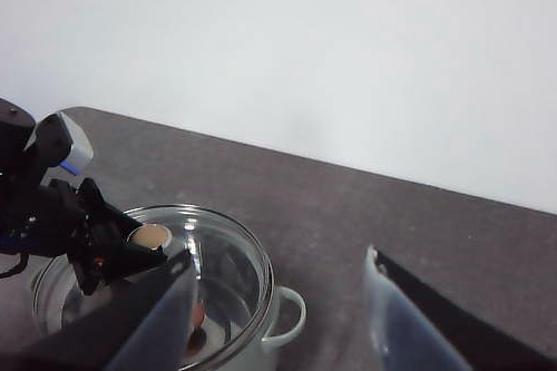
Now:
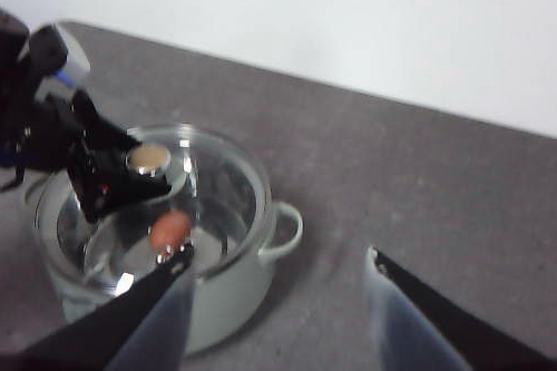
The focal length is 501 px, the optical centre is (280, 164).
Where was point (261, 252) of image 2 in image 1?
[264, 339]
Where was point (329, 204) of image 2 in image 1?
[332, 285]
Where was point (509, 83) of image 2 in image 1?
[504, 161]
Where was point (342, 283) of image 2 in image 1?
[348, 370]
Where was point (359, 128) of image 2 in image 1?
[360, 207]
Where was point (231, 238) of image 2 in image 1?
[234, 324]
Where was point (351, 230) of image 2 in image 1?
[355, 312]
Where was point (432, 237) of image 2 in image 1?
hidden
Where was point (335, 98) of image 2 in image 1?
[336, 177]
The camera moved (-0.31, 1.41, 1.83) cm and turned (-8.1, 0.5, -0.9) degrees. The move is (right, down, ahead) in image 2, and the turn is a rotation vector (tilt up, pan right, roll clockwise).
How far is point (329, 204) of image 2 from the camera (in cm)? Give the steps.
Match in image 1: (332, 285)
Lens distortion: small
With the camera's turn undone = (332, 285) rotated by (8.1, -0.5, 0.9) degrees = (325, 213)
Shift in y = 213 - 204 = 9 px, too small to triangulate
Depth by eye ≈ 71.1 cm
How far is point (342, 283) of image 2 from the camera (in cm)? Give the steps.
Match in image 1: (348, 370)
Lens distortion: small
With the camera's turn undone = (348, 370) rotated by (8.1, -0.5, 0.9) degrees = (338, 292)
Shift in y = 292 - 283 = 9 px, too small to triangulate
Depth by eye ≈ 61.5 cm
